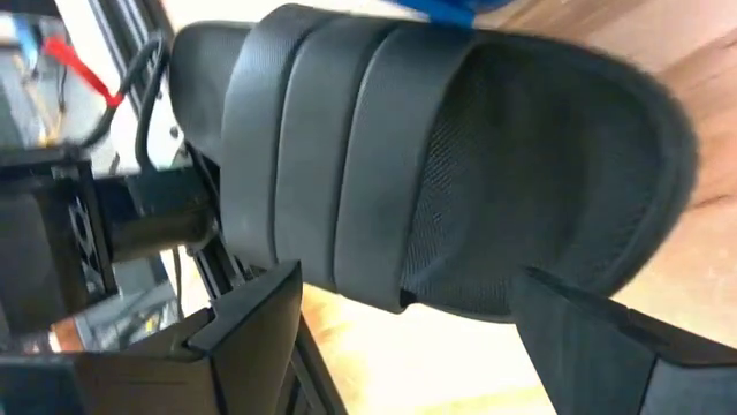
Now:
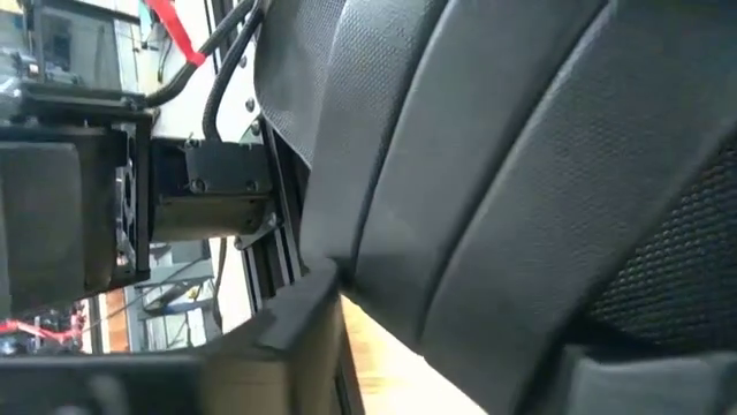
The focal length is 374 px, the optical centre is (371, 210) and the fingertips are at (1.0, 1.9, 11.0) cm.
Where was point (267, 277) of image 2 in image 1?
[223, 277]
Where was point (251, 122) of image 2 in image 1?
[178, 148]
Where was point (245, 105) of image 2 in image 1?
[170, 133]
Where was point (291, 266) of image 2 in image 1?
[242, 265]
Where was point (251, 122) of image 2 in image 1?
[178, 148]
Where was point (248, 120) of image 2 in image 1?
[175, 146]
